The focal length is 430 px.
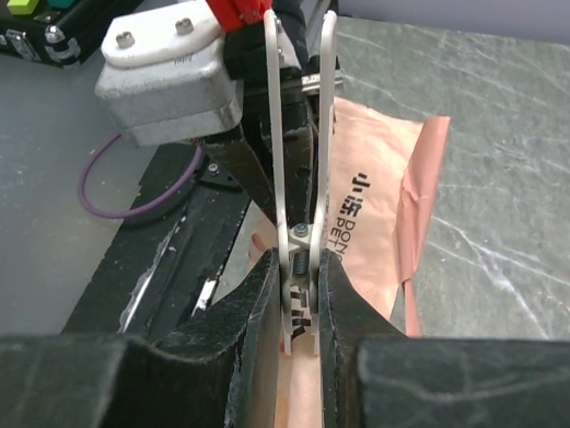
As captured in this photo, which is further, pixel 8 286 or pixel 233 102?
pixel 8 286

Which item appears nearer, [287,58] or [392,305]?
[287,58]

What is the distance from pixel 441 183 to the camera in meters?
0.456

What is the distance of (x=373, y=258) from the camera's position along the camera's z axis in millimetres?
274

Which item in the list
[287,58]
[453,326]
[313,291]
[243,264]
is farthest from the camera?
[243,264]

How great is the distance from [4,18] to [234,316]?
640 mm

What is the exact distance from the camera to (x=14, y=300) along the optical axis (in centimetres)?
41.6

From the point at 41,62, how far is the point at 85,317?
1.297 feet

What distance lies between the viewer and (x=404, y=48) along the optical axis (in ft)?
1.926

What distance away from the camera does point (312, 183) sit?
23.0 centimetres

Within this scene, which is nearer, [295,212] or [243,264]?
[295,212]

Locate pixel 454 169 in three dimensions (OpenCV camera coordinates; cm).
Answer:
(18.9, -5.0, 46.5)

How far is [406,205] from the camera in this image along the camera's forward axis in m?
0.276

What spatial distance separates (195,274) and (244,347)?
355 mm

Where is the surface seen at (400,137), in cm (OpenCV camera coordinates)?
(7.9, -5.2, 28.7)

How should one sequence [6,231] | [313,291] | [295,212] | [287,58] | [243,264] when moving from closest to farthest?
[313,291]
[287,58]
[295,212]
[243,264]
[6,231]

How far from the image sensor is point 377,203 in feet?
0.903

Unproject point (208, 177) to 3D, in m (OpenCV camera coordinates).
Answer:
(-0.082, -0.039, 0.473)

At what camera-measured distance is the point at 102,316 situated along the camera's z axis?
0.398 metres

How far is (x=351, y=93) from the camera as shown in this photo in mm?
543

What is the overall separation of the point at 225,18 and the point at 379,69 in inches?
18.97

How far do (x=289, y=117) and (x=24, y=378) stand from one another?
0.163 metres
